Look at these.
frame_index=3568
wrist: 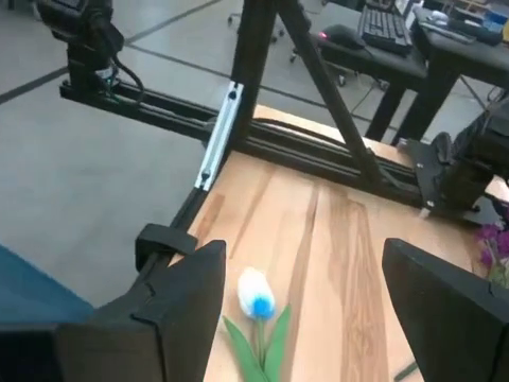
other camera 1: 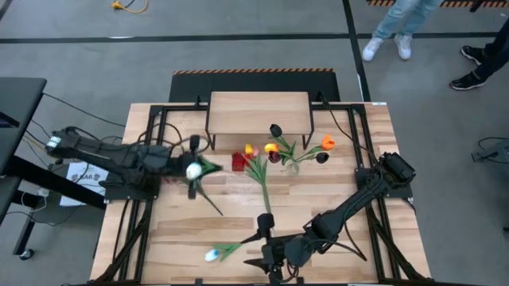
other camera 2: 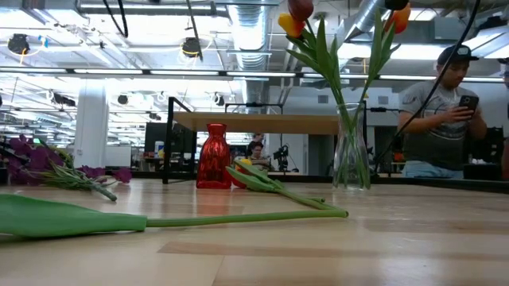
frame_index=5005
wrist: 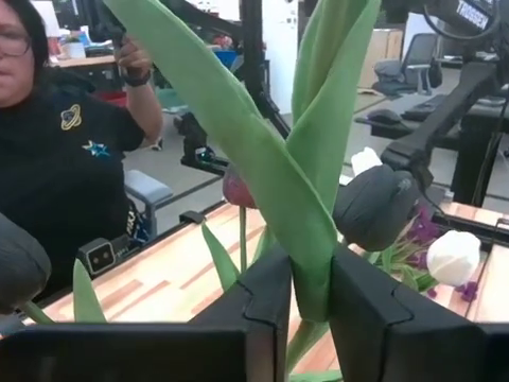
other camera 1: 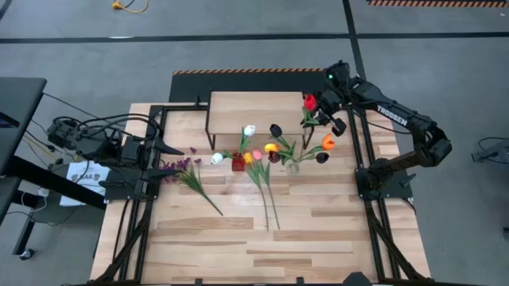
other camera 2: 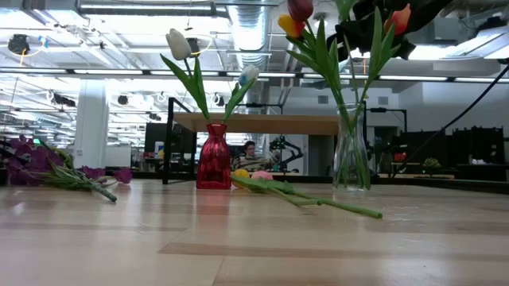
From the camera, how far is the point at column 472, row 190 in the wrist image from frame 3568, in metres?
Roughly 0.484 metres.
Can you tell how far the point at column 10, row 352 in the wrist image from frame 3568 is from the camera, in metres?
Roughly 0.037 metres.
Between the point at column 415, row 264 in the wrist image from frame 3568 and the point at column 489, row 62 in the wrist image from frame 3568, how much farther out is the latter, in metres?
Roughly 0.748 metres.
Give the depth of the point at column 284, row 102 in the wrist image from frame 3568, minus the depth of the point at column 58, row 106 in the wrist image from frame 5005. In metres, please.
1.990 metres.
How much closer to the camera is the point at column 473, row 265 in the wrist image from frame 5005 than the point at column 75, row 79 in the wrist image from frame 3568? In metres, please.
0.294 metres.
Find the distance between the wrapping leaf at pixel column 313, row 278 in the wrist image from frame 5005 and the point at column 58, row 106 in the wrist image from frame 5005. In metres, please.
Roughly 0.759 metres.
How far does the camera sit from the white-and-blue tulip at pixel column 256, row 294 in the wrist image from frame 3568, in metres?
Roughly 0.327 metres.
